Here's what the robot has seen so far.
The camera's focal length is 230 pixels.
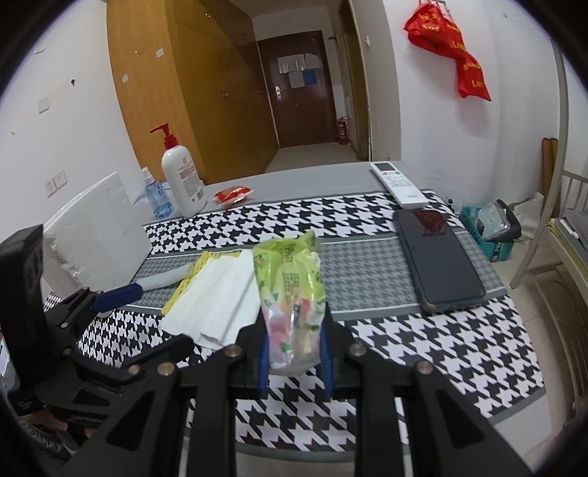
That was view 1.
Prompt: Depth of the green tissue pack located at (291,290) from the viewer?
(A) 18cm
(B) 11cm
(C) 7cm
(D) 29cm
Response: (B) 11cm

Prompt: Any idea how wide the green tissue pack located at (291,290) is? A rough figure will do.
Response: 3cm.

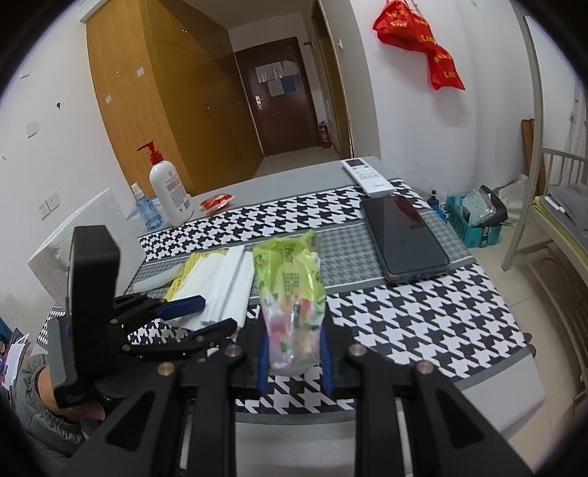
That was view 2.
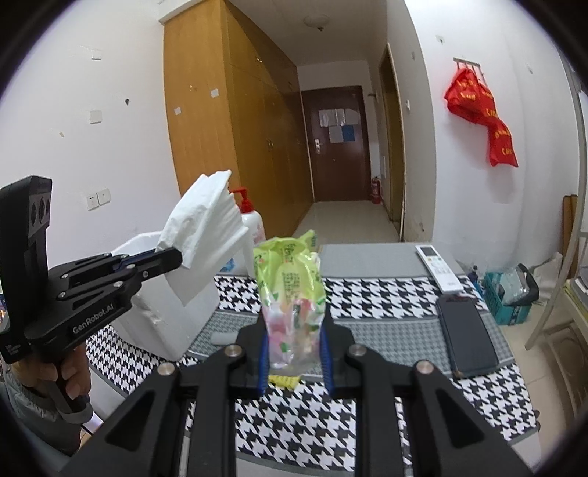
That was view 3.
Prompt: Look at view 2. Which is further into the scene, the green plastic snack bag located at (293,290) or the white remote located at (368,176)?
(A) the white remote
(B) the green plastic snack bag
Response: (A) the white remote

